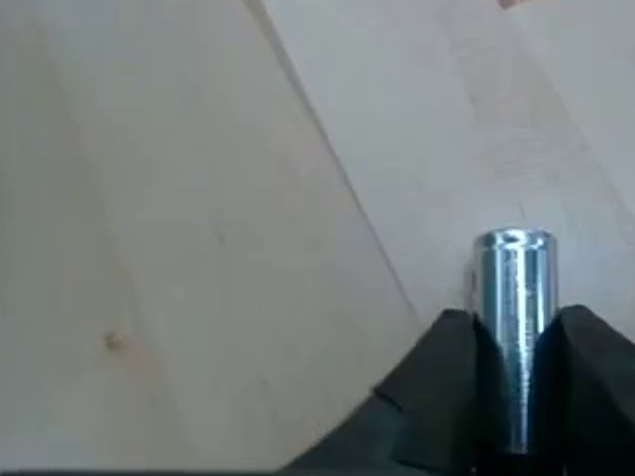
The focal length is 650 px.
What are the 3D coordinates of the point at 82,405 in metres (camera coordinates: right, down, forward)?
(-0.034, 0.025, 0.105)

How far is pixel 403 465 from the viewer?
0.059 metres

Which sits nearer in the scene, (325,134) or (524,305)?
(524,305)

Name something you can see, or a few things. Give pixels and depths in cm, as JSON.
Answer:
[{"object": "silvery battery", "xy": [514, 267], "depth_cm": 8.7}]

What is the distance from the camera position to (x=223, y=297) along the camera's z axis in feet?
0.343

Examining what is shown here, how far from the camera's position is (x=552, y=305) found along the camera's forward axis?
0.089 metres

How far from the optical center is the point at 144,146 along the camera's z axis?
114 millimetres

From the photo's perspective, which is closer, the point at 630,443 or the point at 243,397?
the point at 630,443

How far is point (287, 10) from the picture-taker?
0.380 feet

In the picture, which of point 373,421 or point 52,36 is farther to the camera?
point 52,36

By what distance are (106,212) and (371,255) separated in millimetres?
44

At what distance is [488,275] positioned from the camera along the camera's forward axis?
0.089 meters

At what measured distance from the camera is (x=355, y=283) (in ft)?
0.330

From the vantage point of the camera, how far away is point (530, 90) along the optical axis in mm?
103

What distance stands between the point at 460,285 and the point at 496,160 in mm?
21

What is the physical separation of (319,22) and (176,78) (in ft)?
0.087

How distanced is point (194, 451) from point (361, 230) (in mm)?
41

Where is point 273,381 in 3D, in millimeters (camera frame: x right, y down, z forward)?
(-6, 21, 99)
